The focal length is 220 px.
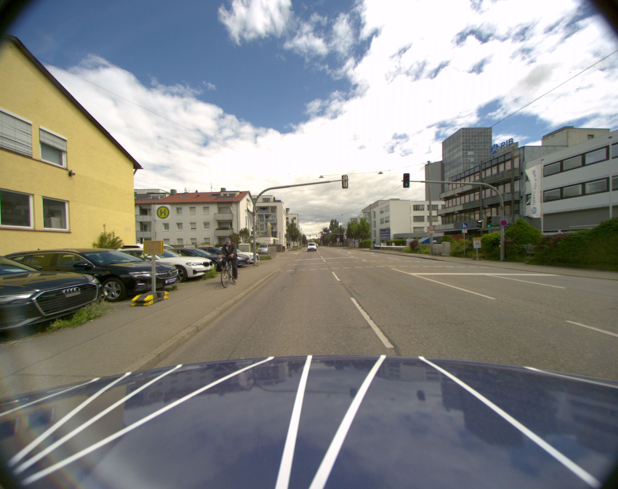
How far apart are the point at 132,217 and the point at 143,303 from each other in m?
14.7

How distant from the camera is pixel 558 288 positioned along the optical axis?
7.55 metres

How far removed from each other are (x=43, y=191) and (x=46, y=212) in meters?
1.85

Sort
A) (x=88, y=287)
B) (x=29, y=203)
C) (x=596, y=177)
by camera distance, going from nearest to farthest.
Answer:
(x=88, y=287) → (x=29, y=203) → (x=596, y=177)

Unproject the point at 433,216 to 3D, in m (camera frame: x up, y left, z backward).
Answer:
(10.08, -41.26, -72.64)

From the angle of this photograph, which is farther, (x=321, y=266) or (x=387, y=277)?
(x=321, y=266)

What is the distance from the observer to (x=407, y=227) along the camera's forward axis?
70.5 meters

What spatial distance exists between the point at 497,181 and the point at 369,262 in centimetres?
3369

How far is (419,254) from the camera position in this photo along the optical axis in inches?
1059

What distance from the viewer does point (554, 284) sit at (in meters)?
8.43

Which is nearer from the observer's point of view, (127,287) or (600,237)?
(127,287)

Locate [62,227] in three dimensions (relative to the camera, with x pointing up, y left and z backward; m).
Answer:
(1.04, 13.36, -11.69)

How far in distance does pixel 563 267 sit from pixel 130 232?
2731 cm

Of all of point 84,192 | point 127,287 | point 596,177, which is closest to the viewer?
point 127,287

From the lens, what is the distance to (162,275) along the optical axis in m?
6.44

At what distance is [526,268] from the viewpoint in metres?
12.7

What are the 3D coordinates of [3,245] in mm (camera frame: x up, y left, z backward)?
(68, 12849, -9085)

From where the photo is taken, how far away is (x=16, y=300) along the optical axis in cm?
351

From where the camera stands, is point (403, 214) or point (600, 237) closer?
point (600, 237)

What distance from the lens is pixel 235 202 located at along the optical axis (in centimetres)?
3740

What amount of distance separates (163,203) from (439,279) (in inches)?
1641

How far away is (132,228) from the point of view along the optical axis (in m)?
16.2

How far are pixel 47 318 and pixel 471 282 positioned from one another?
12191 millimetres
